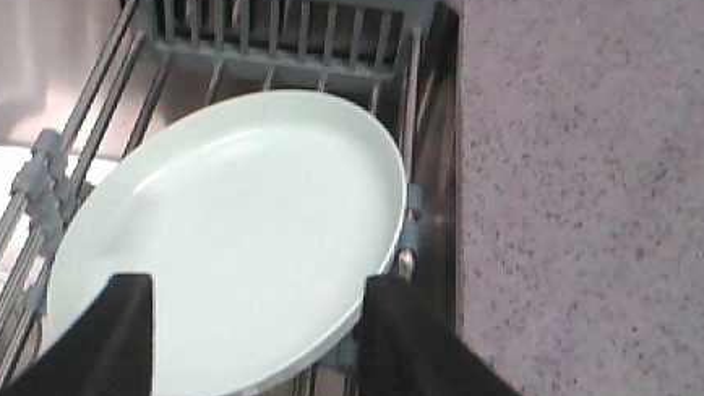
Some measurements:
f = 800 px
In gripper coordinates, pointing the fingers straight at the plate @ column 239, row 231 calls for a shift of 9 mm left and 111 mm down.
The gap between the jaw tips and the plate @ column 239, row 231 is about 257 mm.
